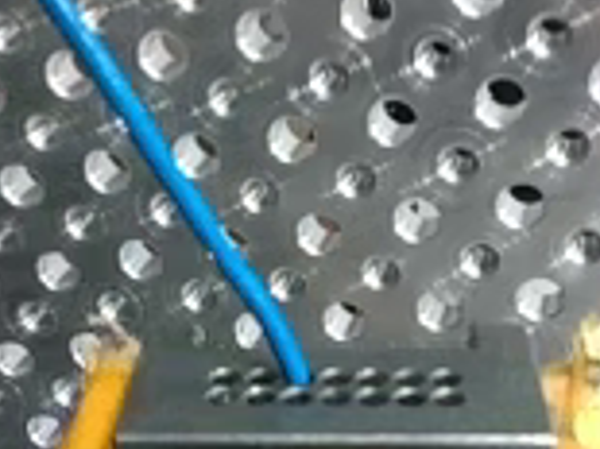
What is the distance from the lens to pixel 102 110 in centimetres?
23.0

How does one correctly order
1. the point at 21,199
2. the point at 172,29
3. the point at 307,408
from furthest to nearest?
the point at 21,199 > the point at 172,29 > the point at 307,408

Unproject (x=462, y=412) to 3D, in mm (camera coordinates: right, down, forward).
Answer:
(16, 18, 112)

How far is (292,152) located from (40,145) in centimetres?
5.2

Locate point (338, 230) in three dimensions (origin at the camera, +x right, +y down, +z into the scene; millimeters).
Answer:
(8, 1, 229)

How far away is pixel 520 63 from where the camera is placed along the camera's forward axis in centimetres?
20.4

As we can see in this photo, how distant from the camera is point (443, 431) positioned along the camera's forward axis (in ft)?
0.358

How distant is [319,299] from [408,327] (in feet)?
0.062

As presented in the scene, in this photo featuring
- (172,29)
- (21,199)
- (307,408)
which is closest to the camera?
(307,408)

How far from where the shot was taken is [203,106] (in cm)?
22.3

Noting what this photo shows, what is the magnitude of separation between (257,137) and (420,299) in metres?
0.045

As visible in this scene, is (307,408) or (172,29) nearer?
(307,408)

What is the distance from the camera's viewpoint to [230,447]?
11.1 cm

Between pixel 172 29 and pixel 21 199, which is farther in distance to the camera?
pixel 21 199

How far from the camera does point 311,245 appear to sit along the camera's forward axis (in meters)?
0.232

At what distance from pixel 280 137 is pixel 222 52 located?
2.0 centimetres

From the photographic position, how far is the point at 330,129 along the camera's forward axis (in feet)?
0.718

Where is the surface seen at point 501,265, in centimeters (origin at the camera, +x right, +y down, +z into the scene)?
(3.9, 0.8, 22.2)

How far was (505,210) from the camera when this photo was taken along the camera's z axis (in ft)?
0.718

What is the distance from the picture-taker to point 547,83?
0.671ft
